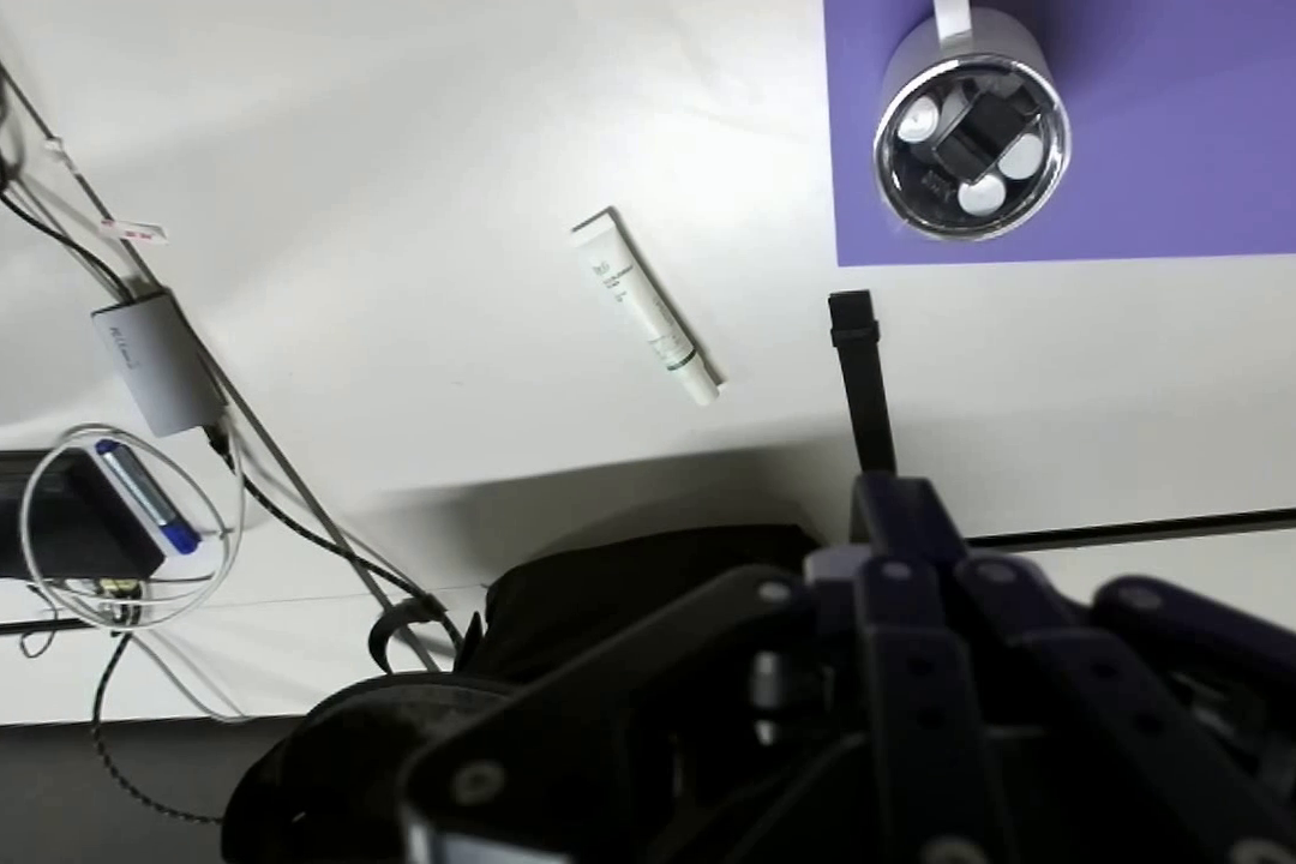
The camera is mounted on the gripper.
the grey adapter at (160, 360) length estimate (centimetres): 10.0
the mug at (971, 150) to the pen at (145, 493) straight line (centimetres): 74.4
estimated depth of the mug at (971, 150) (centimetres): 39.4
the pen at (145, 493) depth estimate (centimetres): 76.6
